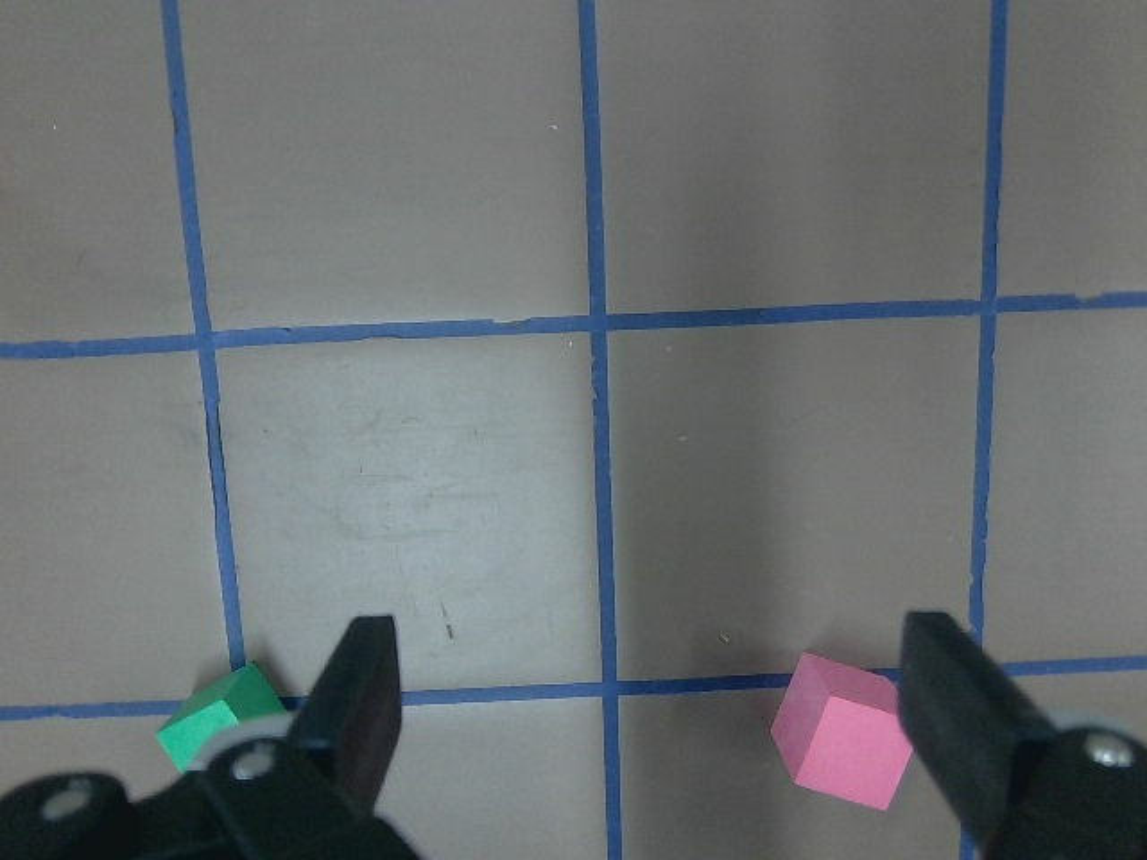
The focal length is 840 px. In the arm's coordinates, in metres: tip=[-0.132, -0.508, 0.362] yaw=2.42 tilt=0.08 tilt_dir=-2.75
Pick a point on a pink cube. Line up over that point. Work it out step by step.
Pink cube: pixel (839, 728)
Spot straight below the gripper: (598, 412)
Error right in the picture ~ 0.135 m
Error up in the picture ~ -0.181 m
Picture right, in the arm's axes = (cos(yaw), sin(yaw)) = (cos(2.42), sin(2.42)) = (-0.751, 0.661)
Picture up, in the arm's axes = (-sin(yaw), cos(yaw)) = (-0.661, -0.751)
Move = error right * picture right + error up * picture up = 0.135 * (-0.751, 0.661) + (-0.181) * (-0.661, -0.751) = (0.018, 0.225) m
Target = tip + move = (-0.132, -0.508) + (0.018, 0.225) = (-0.114, -0.283) m
Length of the move = sqrt(0.018**2 + 0.225**2) = 0.226 m
Lined up already (within 0.02 m)? 0.226 >= 0.02, so no
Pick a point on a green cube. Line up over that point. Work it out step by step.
Green cube: pixel (214, 717)
Spot straight below the gripper: (598, 412)
Error right in the picture ~ -0.230 m
Error up in the picture ~ -0.170 m
Picture right, in the arm's axes = (cos(yaw), sin(yaw)) = (cos(2.42), sin(2.42)) = (-0.751, 0.661)
Picture up, in the arm's axes = (-sin(yaw), cos(yaw)) = (-0.661, -0.751)
Move = error right * picture right + error up * picture up = -0.230 * (-0.751, 0.661) + (-0.170) * (-0.661, -0.751) = (0.285, -0.024) m
Target = tip + move = (-0.132, -0.508) + (0.285, -0.024) = (0.153, -0.532) m
Length of the move = sqrt(0.285**2 + (-0.024)**2) = 0.286 m
Lined up already (within 0.02 m)? 0.286 >= 0.02, so no
